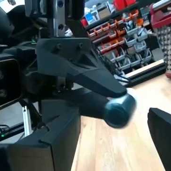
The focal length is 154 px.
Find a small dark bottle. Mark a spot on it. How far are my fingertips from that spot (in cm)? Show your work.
Where the fingertips would meet: pixel (113, 112), depth ≈ 10.9 cm
Small dark bottle: pixel (112, 110), depth ≈ 10.3 cm
Forward = object depth - fingertip depth = 10.3 - 10.9 = -0.6 cm
Right of the fingertips ≈ -0.2 cm
Down from the fingertips ≈ -0.3 cm
Distance = √(forward² + right² + down²) = √((-0.6)² + (-0.2)² + (-0.3)²) = 0.7 cm
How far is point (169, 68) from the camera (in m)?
0.530
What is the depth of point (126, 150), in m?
0.345
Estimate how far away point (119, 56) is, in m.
2.194
